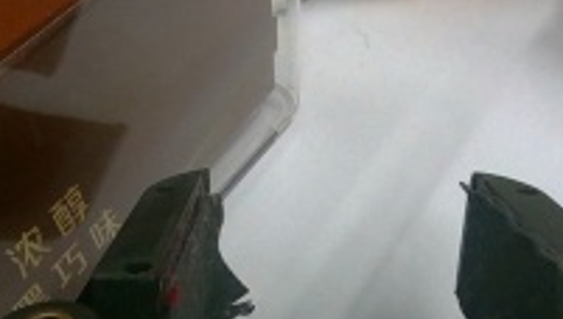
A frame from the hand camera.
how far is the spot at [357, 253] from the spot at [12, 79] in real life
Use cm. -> 7.8 centimetres
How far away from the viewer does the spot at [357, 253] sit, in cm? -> 13.0 centimetres
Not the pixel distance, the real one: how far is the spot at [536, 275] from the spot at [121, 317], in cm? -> 4.9 centimetres
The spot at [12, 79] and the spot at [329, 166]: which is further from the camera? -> the spot at [329, 166]
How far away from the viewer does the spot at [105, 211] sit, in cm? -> 10.3 centimetres
